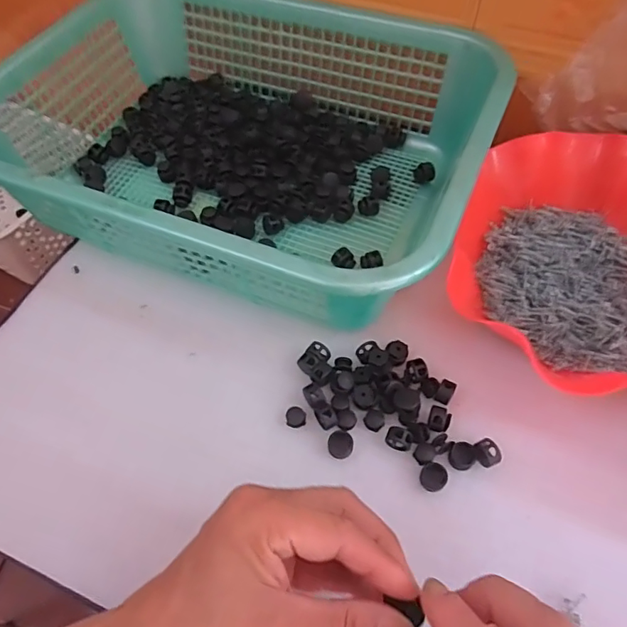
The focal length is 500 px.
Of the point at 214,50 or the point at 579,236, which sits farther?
the point at 214,50

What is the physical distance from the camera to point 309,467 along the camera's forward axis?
1.069 feet

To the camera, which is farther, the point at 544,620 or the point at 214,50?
the point at 214,50

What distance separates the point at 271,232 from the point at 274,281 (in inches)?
4.10

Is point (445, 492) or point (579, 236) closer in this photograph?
point (445, 492)

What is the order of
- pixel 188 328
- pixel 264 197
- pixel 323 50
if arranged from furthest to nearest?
pixel 323 50
pixel 264 197
pixel 188 328

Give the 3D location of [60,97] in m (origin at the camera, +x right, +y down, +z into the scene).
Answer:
(-0.232, -0.197, 0.472)

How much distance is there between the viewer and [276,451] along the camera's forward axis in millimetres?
333

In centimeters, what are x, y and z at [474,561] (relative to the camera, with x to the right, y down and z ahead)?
(9.6, 14.7, 29.2)

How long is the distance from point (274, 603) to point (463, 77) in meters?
0.437

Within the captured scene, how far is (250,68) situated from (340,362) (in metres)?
0.345

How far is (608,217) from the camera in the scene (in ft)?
1.381

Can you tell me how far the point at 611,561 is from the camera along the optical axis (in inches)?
11.40

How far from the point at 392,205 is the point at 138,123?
270 mm

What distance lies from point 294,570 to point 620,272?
33.1 centimetres

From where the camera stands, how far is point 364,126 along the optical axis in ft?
1.663

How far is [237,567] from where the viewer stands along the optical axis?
0.200 m

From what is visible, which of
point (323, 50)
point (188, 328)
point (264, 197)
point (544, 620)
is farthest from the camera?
point (323, 50)

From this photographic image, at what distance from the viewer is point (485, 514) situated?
30.8 cm

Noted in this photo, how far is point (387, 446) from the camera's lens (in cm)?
33.2

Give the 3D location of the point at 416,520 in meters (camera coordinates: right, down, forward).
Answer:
(0.064, 0.129, 0.308)

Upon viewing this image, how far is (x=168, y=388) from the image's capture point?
36.2 cm

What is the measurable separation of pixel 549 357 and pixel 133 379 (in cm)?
29.8
